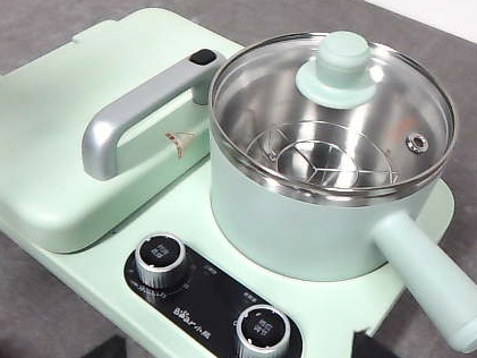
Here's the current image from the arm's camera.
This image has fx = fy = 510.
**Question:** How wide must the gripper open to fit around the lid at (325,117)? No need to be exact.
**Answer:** 102 mm.

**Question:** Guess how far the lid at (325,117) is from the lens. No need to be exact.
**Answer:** 317 mm.

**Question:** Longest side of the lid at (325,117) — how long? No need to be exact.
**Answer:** 154 mm.

